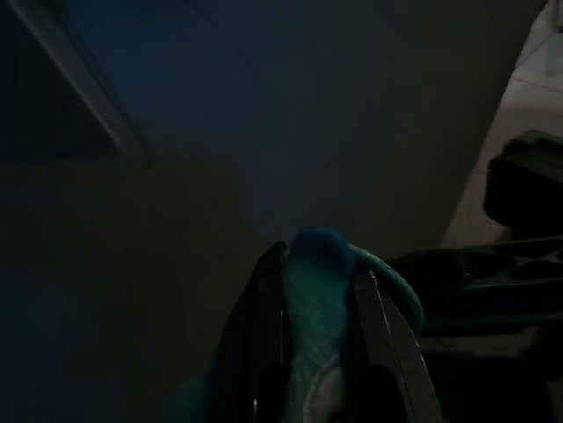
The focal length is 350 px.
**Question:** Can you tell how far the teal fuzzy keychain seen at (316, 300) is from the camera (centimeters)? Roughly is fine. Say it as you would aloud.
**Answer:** Eight centimetres.

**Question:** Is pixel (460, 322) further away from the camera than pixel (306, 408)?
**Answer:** Yes.

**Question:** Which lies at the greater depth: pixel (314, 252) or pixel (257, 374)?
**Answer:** Pixel (314, 252).

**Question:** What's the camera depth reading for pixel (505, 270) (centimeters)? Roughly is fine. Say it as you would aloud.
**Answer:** Nine centimetres.

